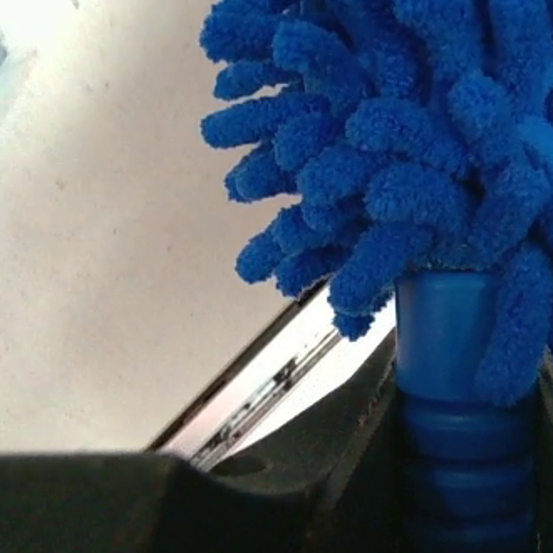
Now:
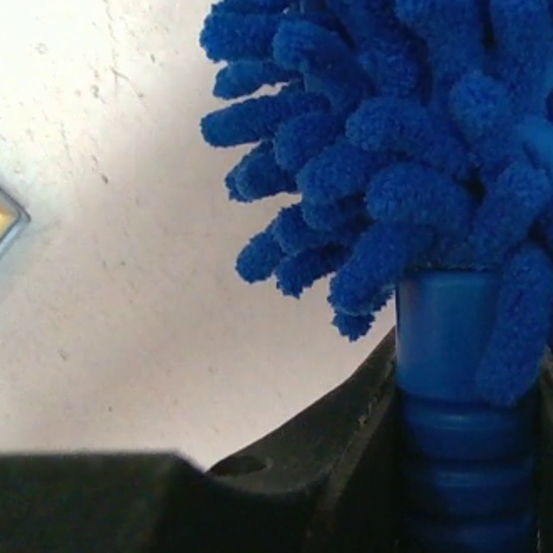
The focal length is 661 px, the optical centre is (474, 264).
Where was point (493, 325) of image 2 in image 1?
moved
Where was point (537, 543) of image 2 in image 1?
on the gripper
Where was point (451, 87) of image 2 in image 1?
moved
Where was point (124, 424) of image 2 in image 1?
[131, 243]
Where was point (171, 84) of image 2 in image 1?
out of view
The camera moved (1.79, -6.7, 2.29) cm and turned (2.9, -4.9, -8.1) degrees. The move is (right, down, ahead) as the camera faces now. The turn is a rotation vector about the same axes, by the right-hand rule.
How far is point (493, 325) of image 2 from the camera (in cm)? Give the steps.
In image 1: it moved, so can't triangulate
Depth by eye ≈ 10.5 cm
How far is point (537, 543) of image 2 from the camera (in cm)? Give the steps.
In image 1: it moves with the camera, so can't triangulate
Depth by eye ≈ 10.9 cm
